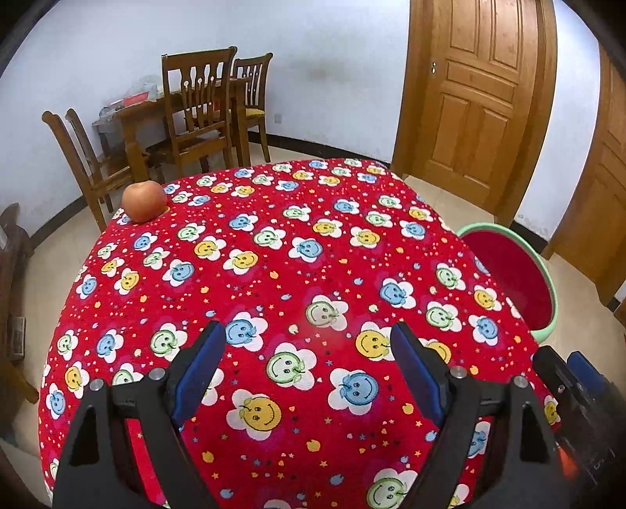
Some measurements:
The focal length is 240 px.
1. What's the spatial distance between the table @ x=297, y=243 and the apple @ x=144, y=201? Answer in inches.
9.7 in.
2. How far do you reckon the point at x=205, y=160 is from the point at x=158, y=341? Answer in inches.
69.1 in.
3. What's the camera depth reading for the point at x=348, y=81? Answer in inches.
54.2 in.
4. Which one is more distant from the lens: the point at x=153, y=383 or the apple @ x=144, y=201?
The apple @ x=144, y=201.
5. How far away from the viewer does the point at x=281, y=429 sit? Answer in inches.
5.2 in.
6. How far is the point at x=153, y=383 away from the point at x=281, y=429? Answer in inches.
4.2 in.
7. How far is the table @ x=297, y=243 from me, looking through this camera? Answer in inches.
10.8 in.
